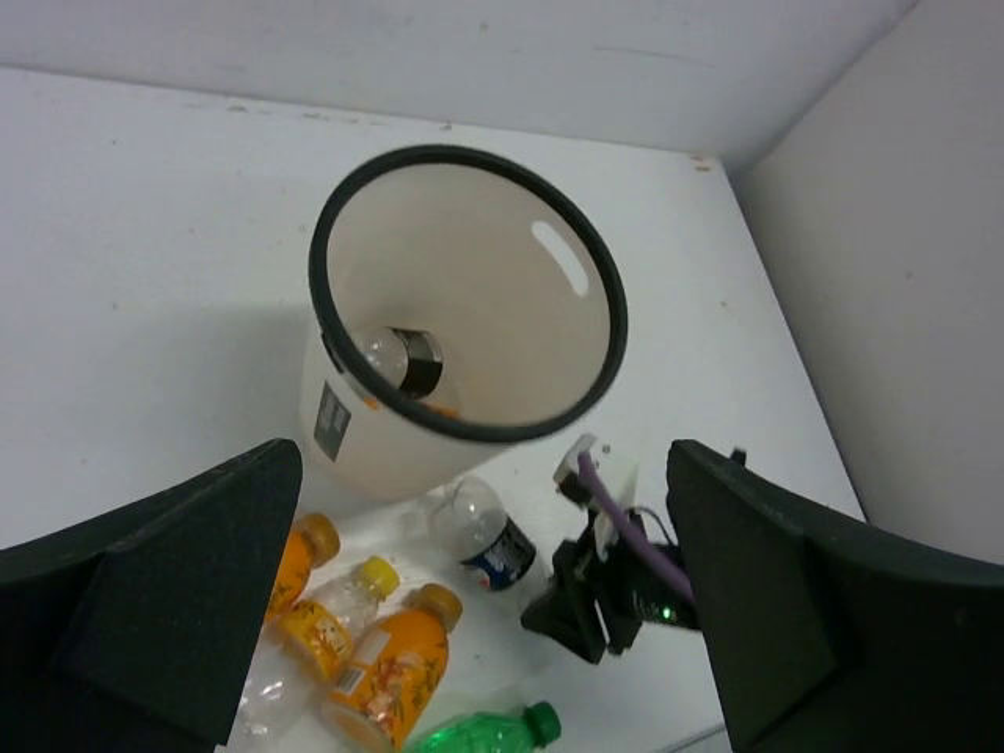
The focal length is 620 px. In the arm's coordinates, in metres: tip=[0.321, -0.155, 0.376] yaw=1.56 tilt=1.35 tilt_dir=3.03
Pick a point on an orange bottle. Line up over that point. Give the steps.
Orange bottle: pixel (385, 686)
Spot straight below the gripper: (306, 599)
Error right in the image: about 0.055 m
Error up in the image: about -0.056 m
Image right, in the arm's axes = (cos(yaw), sin(yaw)) = (cos(1.56), sin(1.56)) = (0.011, 1.000)
Image up, in the arm's axes = (-sin(yaw), cos(yaw)) = (-1.000, 0.011)
Move = error right * image right + error up * image up = 0.055 * (0.011, 1.000) + (-0.056) * (-1.000, 0.011) = (0.057, 0.054) m
Target = tip + move = (0.321, -0.155) + (0.057, 0.054) = (0.378, -0.101) m
Distance to move = sqrt(0.057^2 + 0.054^2) = 0.079 m
Lined up already (within 0.02 m)? 0.079 >= 0.02, so no
